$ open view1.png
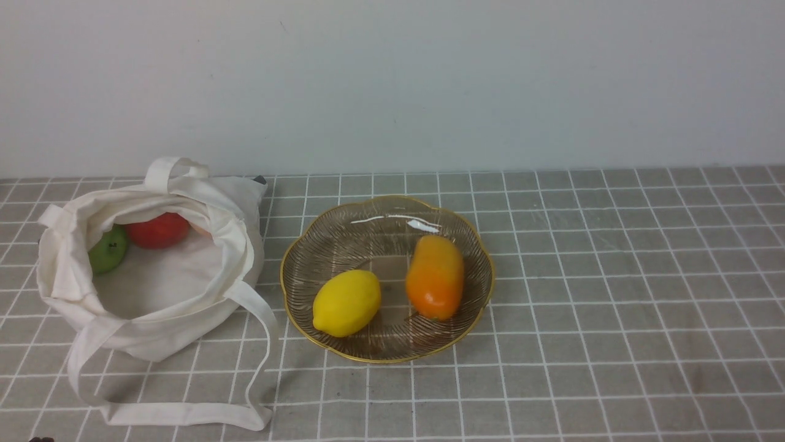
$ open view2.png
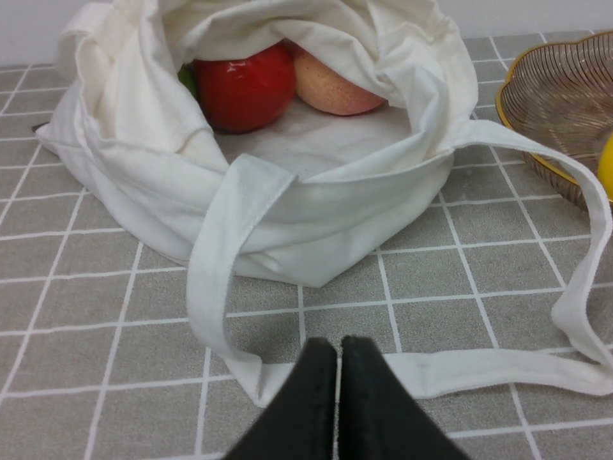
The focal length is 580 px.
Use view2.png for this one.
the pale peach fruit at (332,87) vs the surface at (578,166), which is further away Looks like the pale peach fruit at (332,87).
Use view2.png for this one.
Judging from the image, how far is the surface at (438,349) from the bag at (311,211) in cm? ~9.3 cm
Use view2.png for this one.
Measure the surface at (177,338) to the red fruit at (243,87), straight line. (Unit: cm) That's roughly 18.1 cm.
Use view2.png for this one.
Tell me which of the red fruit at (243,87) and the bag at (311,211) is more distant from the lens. The red fruit lies farther out.
